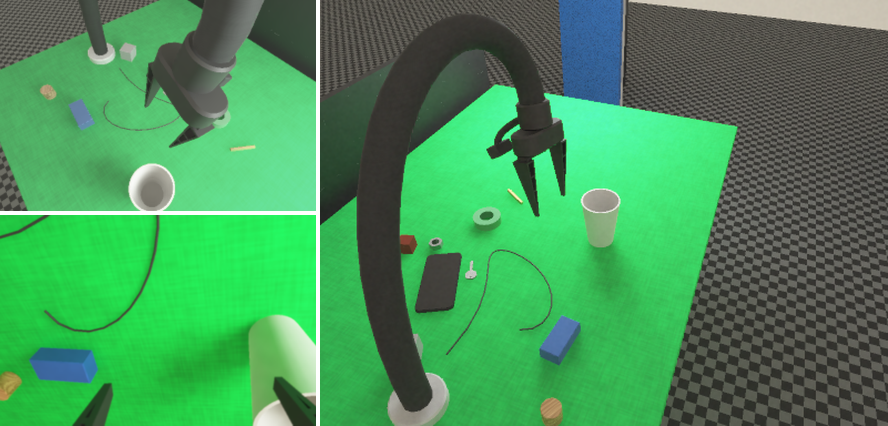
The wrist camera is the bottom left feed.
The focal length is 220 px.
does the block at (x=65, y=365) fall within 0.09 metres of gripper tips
no
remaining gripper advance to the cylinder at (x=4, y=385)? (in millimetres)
189
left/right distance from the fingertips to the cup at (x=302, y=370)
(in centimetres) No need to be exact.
right: 9
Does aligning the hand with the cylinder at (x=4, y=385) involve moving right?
no
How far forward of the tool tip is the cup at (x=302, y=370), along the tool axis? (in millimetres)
38
